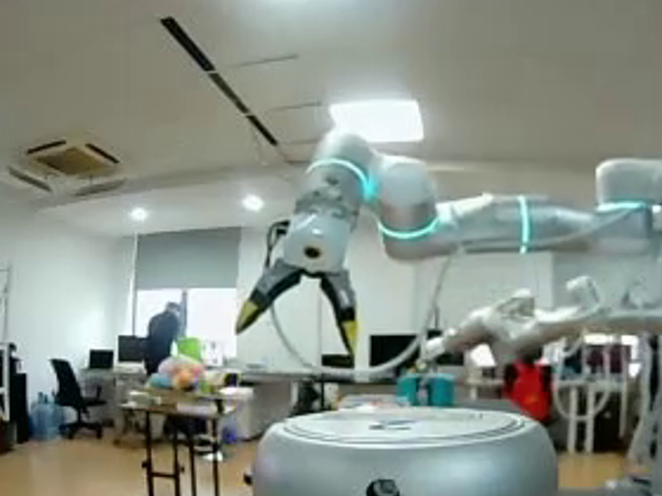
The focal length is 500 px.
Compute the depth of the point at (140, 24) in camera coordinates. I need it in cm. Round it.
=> 233 cm, roughly.
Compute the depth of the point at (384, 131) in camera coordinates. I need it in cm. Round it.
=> 366 cm, roughly.
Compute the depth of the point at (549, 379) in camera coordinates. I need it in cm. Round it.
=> 414 cm, roughly.
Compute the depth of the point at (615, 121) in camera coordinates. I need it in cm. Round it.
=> 304 cm, roughly.
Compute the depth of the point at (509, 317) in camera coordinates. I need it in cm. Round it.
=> 175 cm, roughly.
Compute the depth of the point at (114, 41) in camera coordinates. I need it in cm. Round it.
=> 244 cm, roughly.
